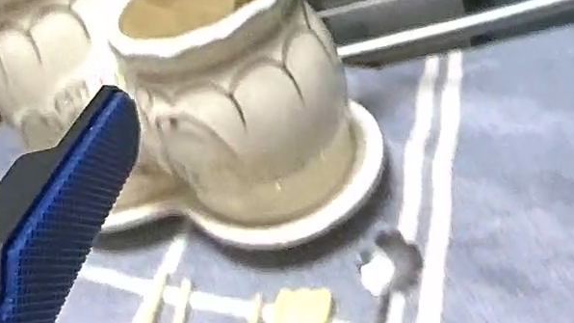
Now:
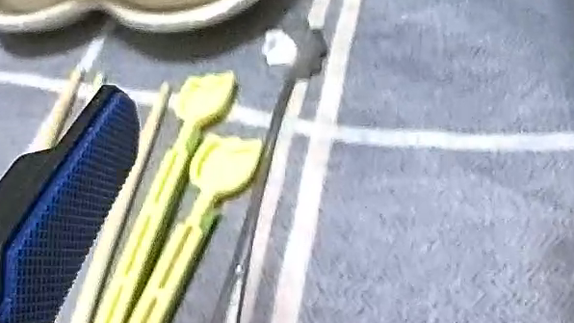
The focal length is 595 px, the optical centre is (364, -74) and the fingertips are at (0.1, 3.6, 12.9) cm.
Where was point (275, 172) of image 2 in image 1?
out of view
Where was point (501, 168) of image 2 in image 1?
out of view
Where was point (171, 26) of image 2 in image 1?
[263, 245]
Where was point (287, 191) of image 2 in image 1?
out of view
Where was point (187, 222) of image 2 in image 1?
out of view
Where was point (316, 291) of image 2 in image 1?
out of view
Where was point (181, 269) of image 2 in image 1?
out of view
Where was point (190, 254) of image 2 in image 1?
out of view
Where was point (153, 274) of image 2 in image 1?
out of view
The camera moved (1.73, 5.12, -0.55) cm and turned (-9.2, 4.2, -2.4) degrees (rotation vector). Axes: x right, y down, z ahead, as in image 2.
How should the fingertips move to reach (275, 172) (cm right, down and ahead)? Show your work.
Same point in image 1: out of view, so can't triangulate
Estimated depth ≈ 19.3 cm
Right of the camera ≈ -3.1 cm
Down from the camera ≈ 8.5 cm
Offset = (right, down, depth) - fingertips = (-3.1, 8.5, 19.3) - (0.1, 3.6, 12.9) = (-3.2, 4.9, 6.4) cm
If I closed now, would that point be between the fingertips? no
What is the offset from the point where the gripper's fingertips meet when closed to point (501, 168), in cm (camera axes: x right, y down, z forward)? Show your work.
Same point in image 1: out of view, so can't triangulate
Estimated depth ≈ 17.7 cm
Right of the camera ≈ 4.4 cm
Down from the camera ≈ 7.8 cm
Offset = (right, down, depth) - fingertips = (4.4, 7.8, 17.7) - (0.1, 3.6, 12.9) = (4.3, 4.2, 4.8) cm
If I closed now, would that point be between the fingertips? no
